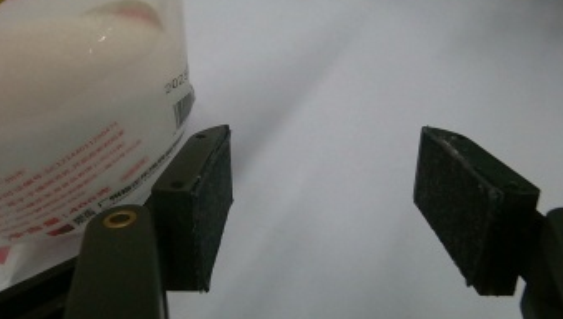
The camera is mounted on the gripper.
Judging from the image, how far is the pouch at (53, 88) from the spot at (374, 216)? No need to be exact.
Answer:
15 cm
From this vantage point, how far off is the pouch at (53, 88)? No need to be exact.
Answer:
10 cm
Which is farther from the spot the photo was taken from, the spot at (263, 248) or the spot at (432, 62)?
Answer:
the spot at (432, 62)
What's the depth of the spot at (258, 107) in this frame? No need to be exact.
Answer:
21 cm
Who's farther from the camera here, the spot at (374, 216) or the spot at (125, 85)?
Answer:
the spot at (374, 216)
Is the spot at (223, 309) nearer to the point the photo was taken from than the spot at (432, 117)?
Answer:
yes
